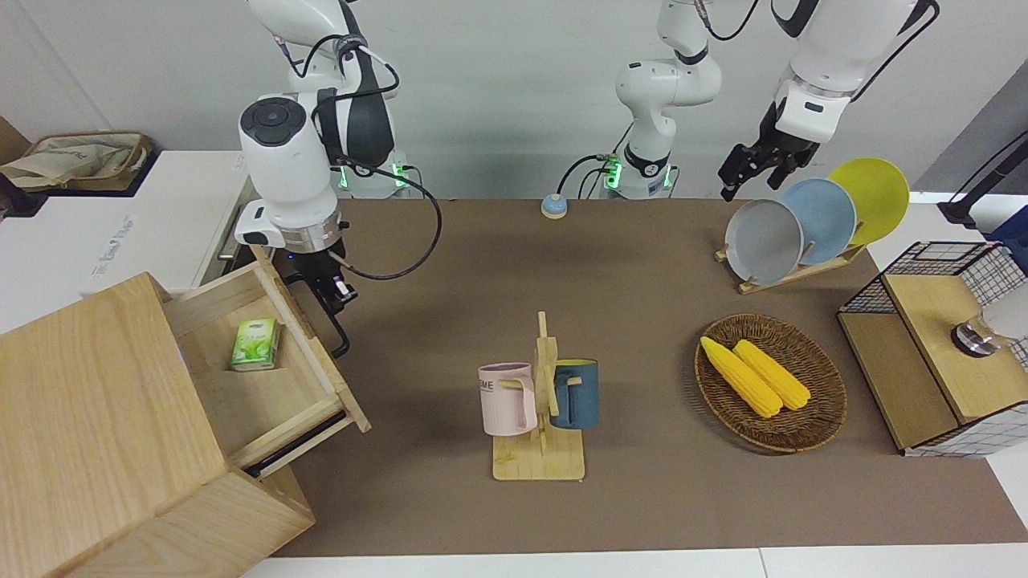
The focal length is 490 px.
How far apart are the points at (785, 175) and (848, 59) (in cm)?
23.3
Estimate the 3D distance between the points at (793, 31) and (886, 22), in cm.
10.3
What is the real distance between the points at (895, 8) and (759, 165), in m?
0.243
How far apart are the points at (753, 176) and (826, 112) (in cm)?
14.2
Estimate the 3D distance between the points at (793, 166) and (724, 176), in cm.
12.0
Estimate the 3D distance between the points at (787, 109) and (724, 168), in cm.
13.6
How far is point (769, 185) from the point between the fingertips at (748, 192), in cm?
4.3
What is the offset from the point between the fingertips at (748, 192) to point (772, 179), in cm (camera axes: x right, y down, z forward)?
4.0, -2.1, 0.1
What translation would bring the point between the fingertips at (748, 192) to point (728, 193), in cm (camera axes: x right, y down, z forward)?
-4.6, 0.9, -3.1
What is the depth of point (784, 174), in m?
0.778
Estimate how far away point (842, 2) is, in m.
0.538
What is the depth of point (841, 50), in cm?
56.0
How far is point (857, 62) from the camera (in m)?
0.566
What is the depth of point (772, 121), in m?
0.675
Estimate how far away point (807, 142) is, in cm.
67.3
